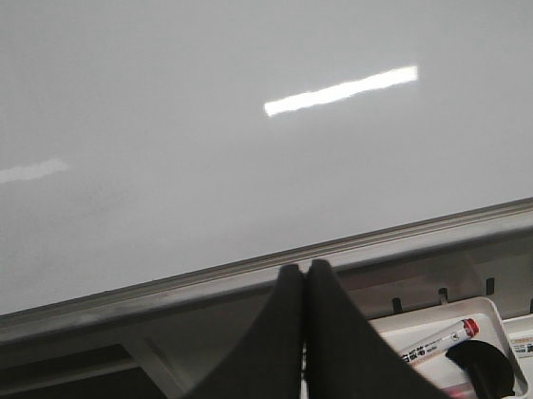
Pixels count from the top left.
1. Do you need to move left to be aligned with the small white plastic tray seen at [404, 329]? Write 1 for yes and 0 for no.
0
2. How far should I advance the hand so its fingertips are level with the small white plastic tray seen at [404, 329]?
0.237 meters.
